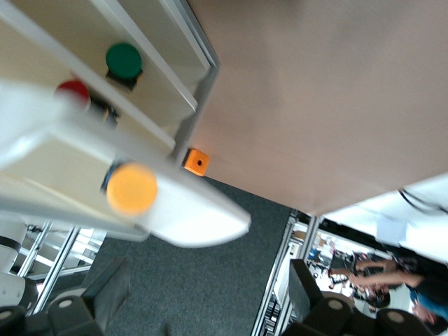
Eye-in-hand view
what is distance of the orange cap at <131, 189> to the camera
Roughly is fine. 0.21m
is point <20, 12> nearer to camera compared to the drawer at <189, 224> yes
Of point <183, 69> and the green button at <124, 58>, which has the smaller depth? the green button at <124, 58>
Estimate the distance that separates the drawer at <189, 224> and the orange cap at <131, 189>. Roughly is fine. 0.10m
